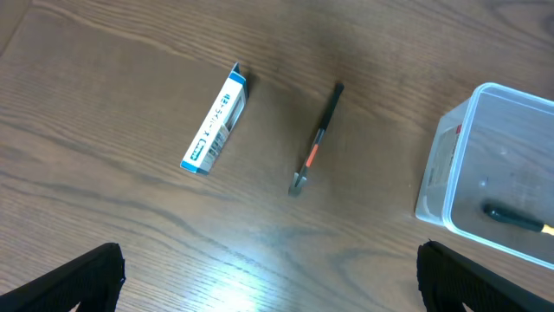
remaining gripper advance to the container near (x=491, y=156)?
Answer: 30 cm
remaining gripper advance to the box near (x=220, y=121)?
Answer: 26 cm
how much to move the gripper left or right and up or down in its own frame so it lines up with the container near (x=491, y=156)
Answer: Right by 32 cm; down by 11 cm
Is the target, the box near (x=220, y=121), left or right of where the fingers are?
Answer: Left
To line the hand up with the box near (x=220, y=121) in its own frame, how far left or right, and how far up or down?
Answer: Left by 7 cm; down by 4 cm
